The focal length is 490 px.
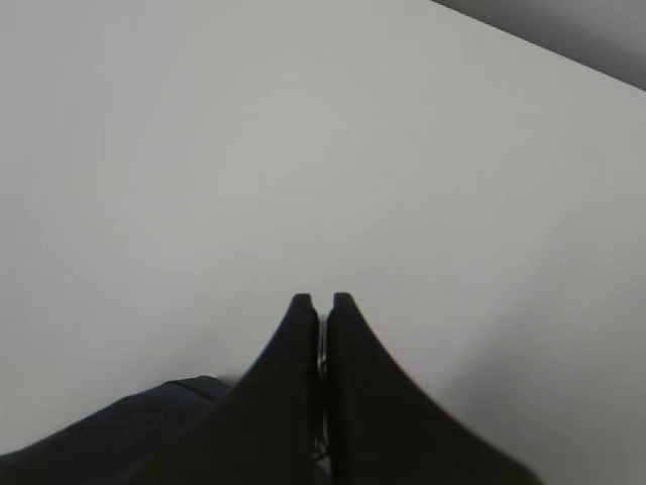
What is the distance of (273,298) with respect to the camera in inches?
11.35

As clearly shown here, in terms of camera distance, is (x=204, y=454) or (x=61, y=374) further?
(x=61, y=374)

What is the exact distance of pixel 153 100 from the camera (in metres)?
0.37

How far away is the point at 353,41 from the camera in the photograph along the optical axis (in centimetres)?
34.7

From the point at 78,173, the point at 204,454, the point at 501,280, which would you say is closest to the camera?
the point at 204,454

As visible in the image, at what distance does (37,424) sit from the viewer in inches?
11.75

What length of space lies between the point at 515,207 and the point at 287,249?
131 millimetres

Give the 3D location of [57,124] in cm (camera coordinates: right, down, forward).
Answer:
(-20.8, -7.7, 38.7)

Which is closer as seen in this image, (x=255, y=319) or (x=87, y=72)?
(x=255, y=319)

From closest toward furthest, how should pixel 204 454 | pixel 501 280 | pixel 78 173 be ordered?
1. pixel 204 454
2. pixel 501 280
3. pixel 78 173

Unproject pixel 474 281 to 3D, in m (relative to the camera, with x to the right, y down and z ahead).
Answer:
(0.079, 0.030, 0.262)

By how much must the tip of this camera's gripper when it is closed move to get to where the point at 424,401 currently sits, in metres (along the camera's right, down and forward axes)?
(0.016, 0.001, -0.046)

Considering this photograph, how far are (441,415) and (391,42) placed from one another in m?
0.31

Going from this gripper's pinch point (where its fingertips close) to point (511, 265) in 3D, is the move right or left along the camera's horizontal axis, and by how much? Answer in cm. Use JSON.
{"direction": "right", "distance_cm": 9.8}

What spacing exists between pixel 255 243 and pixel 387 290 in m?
0.09

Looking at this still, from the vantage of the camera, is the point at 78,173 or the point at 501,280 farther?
the point at 78,173

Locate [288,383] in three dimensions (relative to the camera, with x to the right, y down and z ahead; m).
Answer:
(-0.006, 0.026, 0.080)

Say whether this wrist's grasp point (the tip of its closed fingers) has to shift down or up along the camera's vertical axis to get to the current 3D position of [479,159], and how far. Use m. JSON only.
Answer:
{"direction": "up", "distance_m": 0.063}

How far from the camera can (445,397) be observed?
0.24 meters

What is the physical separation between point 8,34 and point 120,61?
12.7 cm

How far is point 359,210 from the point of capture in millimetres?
295

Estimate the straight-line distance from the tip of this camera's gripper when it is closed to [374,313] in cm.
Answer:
15.3

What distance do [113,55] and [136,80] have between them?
41 millimetres

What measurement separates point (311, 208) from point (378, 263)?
5.5 cm

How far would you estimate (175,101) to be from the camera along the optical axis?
367 millimetres

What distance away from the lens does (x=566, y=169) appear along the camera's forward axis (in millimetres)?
269

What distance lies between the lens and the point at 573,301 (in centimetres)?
24.5
